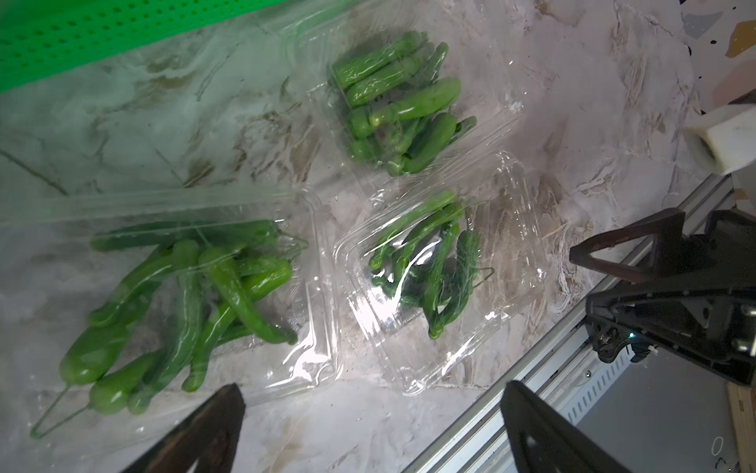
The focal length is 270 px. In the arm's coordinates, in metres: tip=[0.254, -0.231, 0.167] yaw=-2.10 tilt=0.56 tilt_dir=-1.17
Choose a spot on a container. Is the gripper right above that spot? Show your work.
Container: pixel (486, 183)
Where the gripper would land: (314, 299)
Gap right in the image ≈ 0.191 m
Gap up in the image ≈ 0.108 m
Image right, in the arm's axes = (cos(yaw), sin(yaw)) = (cos(-2.10), sin(-2.10)) = (-0.505, -0.863)
Image up, in the arm's axes = (-sin(yaw), cos(yaw)) = (0.863, -0.505)
Move = gap right × image right + gap up × image up = 0.191 × (-0.505, -0.863) + 0.108 × (0.863, -0.505) = (-0.003, -0.219) m
Goal = tip + move = (0.254, -0.231) + (-0.003, -0.219) = (0.251, -0.450) m
Distance to move = √((-0.003)² + (-0.219)²) = 0.219 m
Lined up (within 0.02 m)? 0.219 ≥ 0.02, so no
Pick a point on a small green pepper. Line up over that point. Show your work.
Small green pepper: pixel (352, 71)
Where the gripper would land: (314, 299)
Gap right in the image ≈ 0.029 m
Gap up in the image ≈ 0.179 m
Image right, in the arm's axes = (cos(yaw), sin(yaw)) = (cos(-2.10), sin(-2.10)) = (-0.505, -0.863)
Image up, in the arm's axes = (-sin(yaw), cos(yaw)) = (0.863, -0.505)
Move = gap right × image right + gap up × image up = 0.029 × (-0.505, -0.863) + 0.179 × (0.863, -0.505) = (0.140, -0.115) m
Goal = tip + move = (0.254, -0.231) + (0.140, -0.115) = (0.394, -0.346) m
Distance to move = √(0.140² + (-0.115)²) = 0.181 m
Lined up to begin with (within 0.02 m)? 0.181 ≥ 0.02, so no
